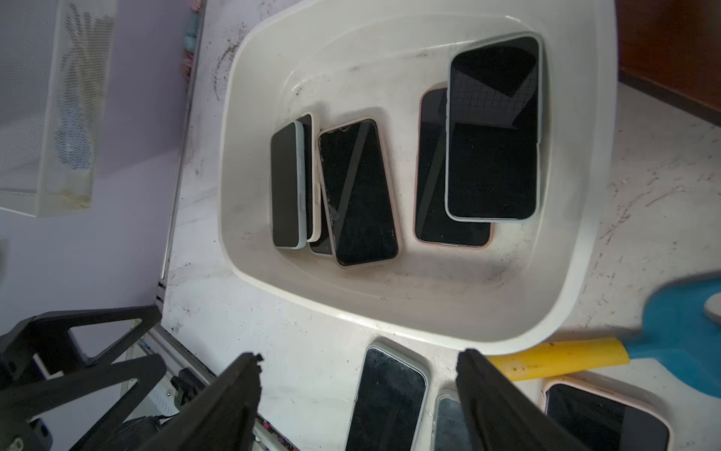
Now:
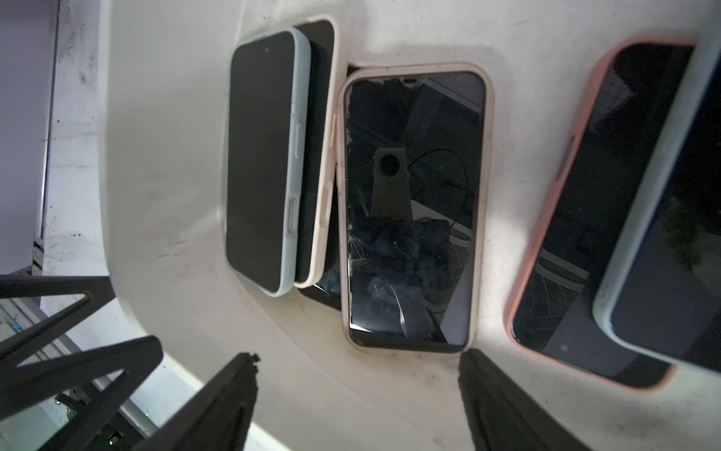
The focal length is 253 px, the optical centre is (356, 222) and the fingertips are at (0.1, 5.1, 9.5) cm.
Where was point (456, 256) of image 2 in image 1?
[381, 203]
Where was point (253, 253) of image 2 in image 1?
[285, 228]
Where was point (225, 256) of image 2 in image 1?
[273, 241]
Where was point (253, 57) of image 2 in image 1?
[280, 137]
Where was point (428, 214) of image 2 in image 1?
[364, 186]
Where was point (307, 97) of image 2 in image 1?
[303, 146]
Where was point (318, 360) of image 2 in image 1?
[323, 279]
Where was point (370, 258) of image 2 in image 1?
[340, 214]
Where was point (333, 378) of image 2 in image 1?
[331, 283]
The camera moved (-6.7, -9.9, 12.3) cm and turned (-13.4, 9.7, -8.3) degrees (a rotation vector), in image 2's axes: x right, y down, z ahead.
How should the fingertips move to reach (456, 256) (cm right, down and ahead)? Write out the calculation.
Same point in image 1: (381, 203)
Lens distortion: small
Without the rotation = (381, 203) rotated by (13.4, -9.7, 8.3) degrees = (345, 142)
Parallax in y = 142 - 256 = -114 px
Pixels from centre = 142 - 222 = -80 px
Depth = (focal length * move down - pixels from centre * move ahead) / parallax = (253 * (-9.9) - (-80) * 12.3) / (-114) = (-2504.7 - (-984)) / (-114) = -1520.7 / (-114) = 13.3 cm
Right of the camera = (x - centre x) * depth / focal length = (456 - 356) * 13.3 / 253 = 5.3 cm
Down from the camera = (y - centre y) * depth / focal length = (256 - 222) * 13.3 / 253 = 1.8 cm
Offset = (right, down, depth) - fingertips = (5.3, 1.8, 13.3) - (0.1, 5.1, 9.5) = (5.2, -3.3, 3.8) cm
Would closing now pinch that exact spot? no
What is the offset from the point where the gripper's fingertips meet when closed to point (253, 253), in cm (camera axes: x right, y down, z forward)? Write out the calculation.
Same point in image 1: (285, 228)
Lens distortion: small
Without the rotation = (285, 228) rotated by (13.4, -9.7, 8.3) degrees = (238, 152)
Parallax in y = 152 - 253 = -101 px
Pixels from centre = 152 - 222 = -70 px
Depth = (focal length * move down - pixels from centre * move ahead) / parallax = (253 * (-9.9) - (-70) * 12.3) / (-101) = (-2504.7 - (-861)) / (-101) = -1643.7 / (-101) = 16.3 cm
Right of the camera ≈ -6.6 cm
Down from the camera ≈ 1.8 cm
Offset = (right, down, depth) - fingertips = (-6.6, 1.8, 16.3) - (0.1, 5.1, 9.5) = (-6.7, -3.3, 6.8) cm
Would closing now pinch that exact spot? no
